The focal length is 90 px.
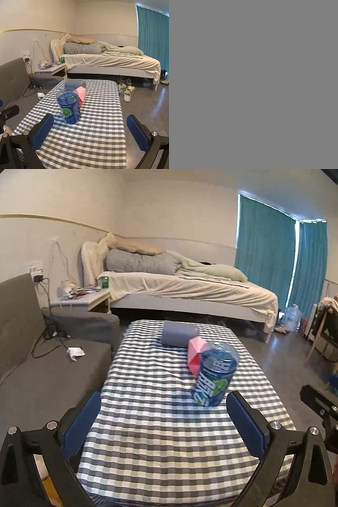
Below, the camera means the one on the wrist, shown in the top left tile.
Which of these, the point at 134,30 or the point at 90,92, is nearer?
the point at 90,92

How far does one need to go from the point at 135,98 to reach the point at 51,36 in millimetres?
1976

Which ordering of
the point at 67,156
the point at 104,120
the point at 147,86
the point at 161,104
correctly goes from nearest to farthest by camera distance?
the point at 67,156 → the point at 104,120 → the point at 161,104 → the point at 147,86

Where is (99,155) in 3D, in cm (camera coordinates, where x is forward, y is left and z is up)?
(16.8, -3.4, -18.3)

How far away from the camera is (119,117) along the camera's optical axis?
0.939 ft

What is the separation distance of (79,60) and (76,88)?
1247 mm

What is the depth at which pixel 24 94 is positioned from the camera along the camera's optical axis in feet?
2.992

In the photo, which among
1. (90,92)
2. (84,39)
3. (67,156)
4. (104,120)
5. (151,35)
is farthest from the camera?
(151,35)

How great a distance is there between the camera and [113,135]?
0.222 m

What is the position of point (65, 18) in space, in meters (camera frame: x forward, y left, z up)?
(1.891, 0.569, 1.831)

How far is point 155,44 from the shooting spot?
6.799 feet

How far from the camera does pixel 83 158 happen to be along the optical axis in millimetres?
164

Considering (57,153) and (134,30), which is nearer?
(57,153)

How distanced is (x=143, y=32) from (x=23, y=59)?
10.971 ft

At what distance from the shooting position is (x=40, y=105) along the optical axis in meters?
0.380

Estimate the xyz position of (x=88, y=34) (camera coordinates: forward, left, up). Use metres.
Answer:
(2.671, -0.109, 1.708)

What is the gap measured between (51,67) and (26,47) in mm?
557

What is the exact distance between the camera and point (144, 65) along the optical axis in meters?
1.239

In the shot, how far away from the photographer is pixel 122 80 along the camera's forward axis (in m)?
1.678

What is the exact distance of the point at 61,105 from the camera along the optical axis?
251 mm

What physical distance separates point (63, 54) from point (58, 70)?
48.1cm

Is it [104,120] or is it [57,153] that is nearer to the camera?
[57,153]

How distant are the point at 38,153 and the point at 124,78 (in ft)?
6.048
